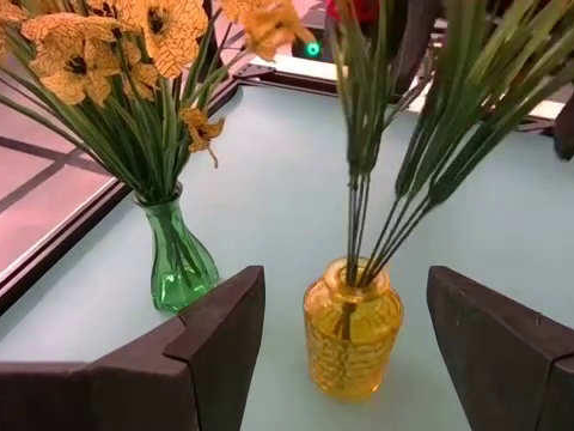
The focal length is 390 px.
Passing an item from the spot of the yellow vase at pixel (354, 316) to the spot of the green vase at pixel (184, 271), which image direction does it move: right or left?
Left
To drag the green vase at pixel (184, 271) toward the middle of the image, which side of it do you hold, left or right?
Right
